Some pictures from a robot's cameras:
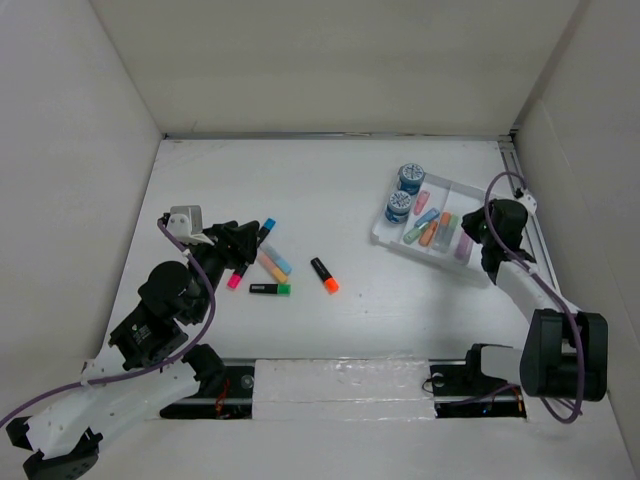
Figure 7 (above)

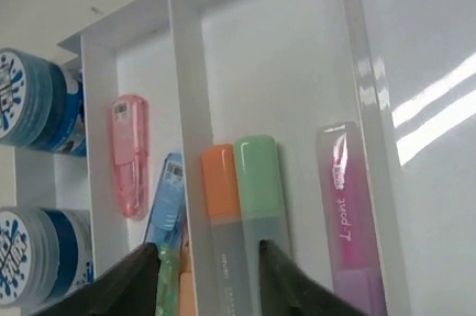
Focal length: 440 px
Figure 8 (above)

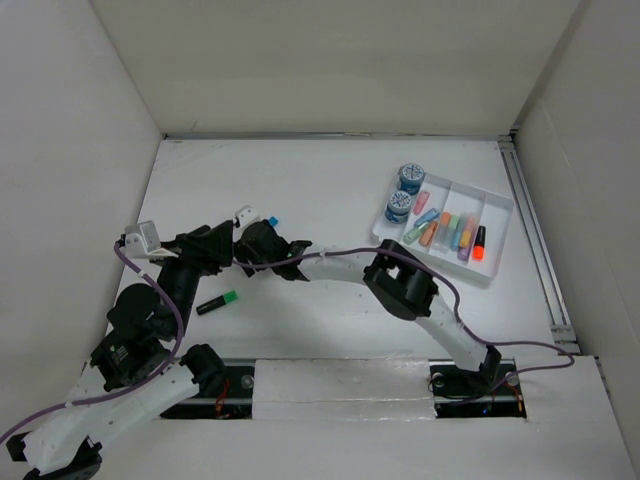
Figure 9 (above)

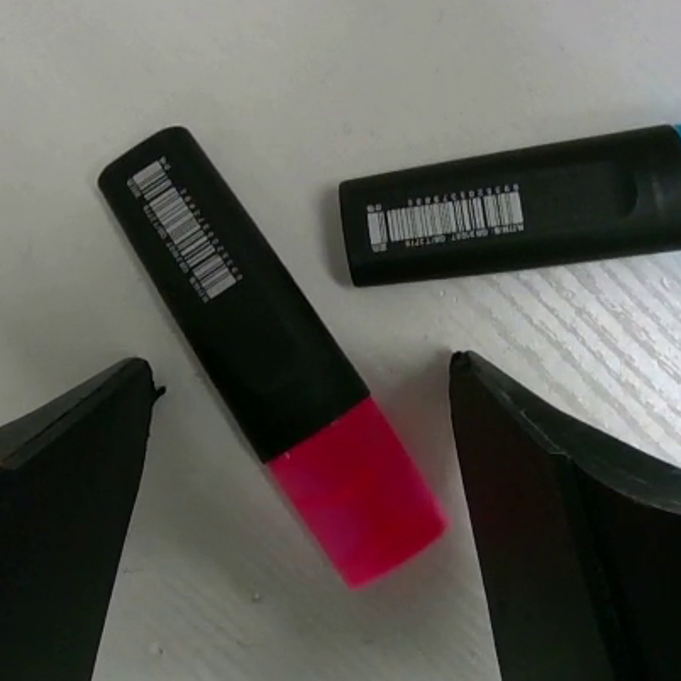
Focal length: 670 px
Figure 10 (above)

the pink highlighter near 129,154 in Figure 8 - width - 2.5 centimeters
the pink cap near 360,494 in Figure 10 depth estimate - 13.5 centimeters
